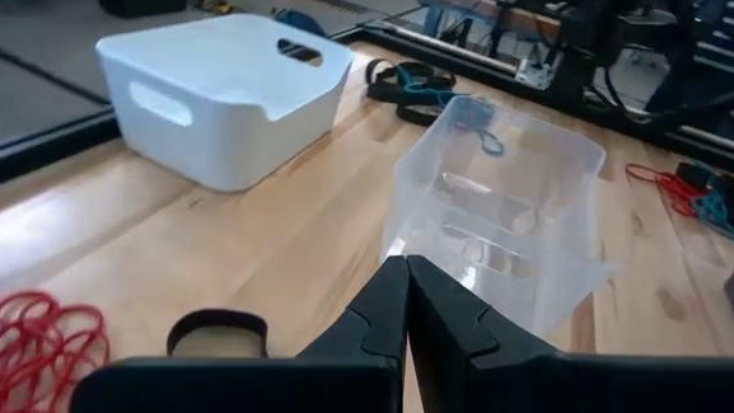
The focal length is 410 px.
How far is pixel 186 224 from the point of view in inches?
11.37

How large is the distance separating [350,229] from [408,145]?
0.553 ft

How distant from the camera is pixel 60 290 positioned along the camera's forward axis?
229 millimetres

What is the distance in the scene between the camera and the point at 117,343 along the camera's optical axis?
21.2 cm

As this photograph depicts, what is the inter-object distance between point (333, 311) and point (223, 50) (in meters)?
0.314

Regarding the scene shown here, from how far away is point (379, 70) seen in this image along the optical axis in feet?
1.998

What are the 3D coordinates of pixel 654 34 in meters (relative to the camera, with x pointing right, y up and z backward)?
(0.469, 0.280, -0.658)

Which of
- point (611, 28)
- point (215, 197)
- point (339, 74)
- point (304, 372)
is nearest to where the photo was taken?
point (304, 372)

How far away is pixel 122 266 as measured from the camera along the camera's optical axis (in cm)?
25.1

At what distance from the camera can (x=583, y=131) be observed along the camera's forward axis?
60.6 cm

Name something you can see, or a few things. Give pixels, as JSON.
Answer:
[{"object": "clear basket", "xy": [503, 214]}]

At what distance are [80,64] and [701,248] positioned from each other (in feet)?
9.211

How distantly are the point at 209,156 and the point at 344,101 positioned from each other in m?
0.247

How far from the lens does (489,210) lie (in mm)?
383

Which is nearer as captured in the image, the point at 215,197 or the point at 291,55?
the point at 215,197

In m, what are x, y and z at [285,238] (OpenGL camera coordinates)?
(-0.059, -0.023, -0.299)

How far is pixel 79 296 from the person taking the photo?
0.229m

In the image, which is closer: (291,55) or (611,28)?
(291,55)
